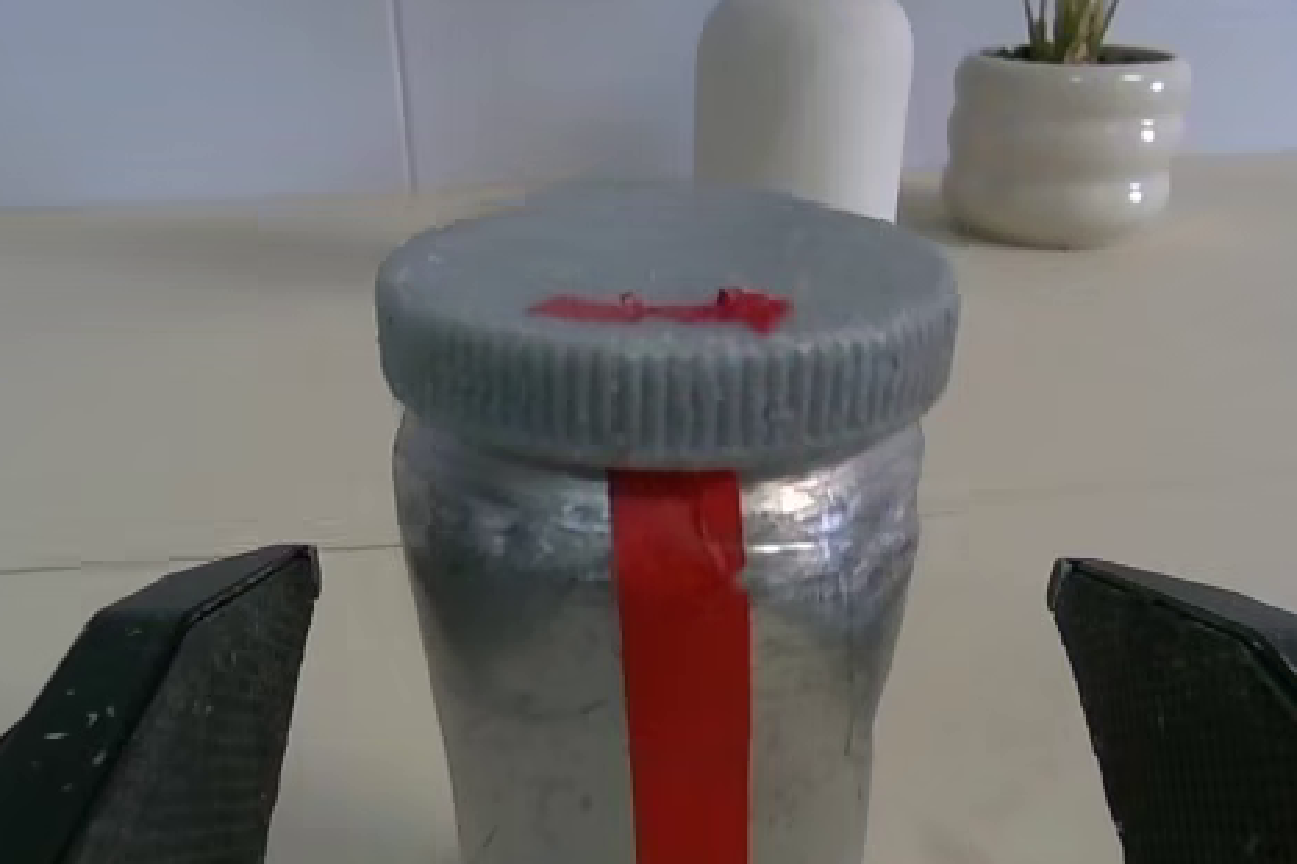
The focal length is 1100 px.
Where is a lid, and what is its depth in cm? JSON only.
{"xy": [598, 323], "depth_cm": 7.5}
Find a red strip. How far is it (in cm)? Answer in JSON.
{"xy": [679, 523], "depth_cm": 7.6}
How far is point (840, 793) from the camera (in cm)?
9.6
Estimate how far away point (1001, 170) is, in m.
0.494
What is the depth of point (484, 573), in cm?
8.2
